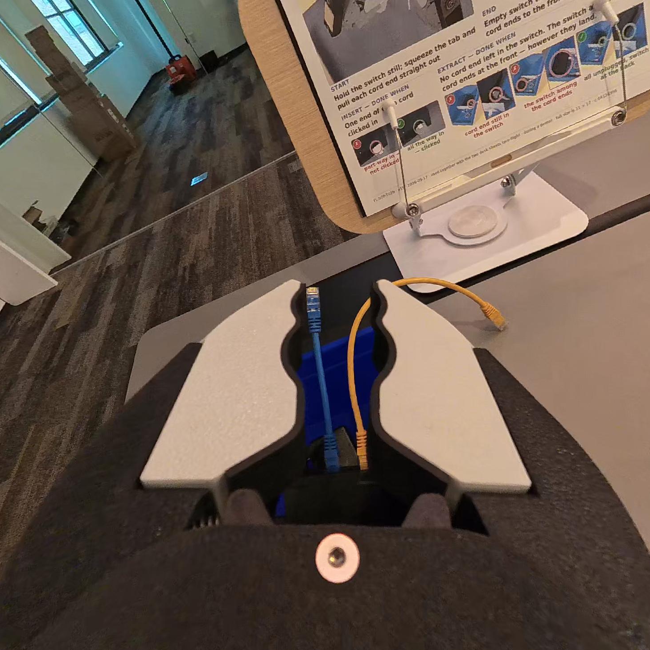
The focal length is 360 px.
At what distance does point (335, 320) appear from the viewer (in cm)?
47.2

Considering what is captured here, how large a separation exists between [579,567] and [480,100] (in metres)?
0.348

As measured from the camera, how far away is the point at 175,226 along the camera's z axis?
2.661 meters

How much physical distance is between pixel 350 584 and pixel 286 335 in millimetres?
61

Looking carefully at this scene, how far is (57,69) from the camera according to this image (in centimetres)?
394.7

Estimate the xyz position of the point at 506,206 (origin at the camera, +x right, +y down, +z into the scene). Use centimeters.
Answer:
(24.6, -16.2, 46.6)

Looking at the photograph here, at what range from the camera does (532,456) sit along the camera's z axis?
0.067 m

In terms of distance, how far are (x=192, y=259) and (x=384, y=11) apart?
217.2 cm

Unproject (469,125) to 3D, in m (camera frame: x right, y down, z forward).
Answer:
(0.129, -0.177, 0.303)

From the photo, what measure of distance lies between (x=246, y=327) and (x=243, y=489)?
0.149ft

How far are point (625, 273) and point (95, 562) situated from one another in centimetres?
46.4

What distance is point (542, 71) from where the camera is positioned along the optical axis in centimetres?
28.4

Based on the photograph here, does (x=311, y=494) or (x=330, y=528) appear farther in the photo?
(x=311, y=494)

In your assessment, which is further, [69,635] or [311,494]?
[311,494]

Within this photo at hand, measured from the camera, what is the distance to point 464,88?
29.1 cm

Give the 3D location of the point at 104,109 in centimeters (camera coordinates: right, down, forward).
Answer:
(-258.0, -255.3, 421.7)

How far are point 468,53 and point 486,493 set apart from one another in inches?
13.65

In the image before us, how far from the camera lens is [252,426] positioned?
0.074 m

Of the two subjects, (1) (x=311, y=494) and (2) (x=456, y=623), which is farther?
(1) (x=311, y=494)

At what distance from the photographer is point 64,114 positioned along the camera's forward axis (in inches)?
168.67

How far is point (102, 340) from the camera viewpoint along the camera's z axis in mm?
2098
